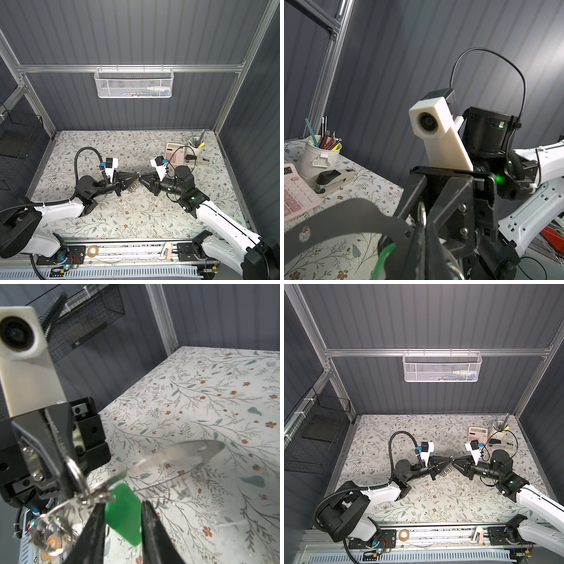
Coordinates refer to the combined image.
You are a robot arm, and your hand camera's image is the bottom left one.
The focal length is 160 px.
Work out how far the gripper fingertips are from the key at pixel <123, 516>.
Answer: 0.5 centimeters
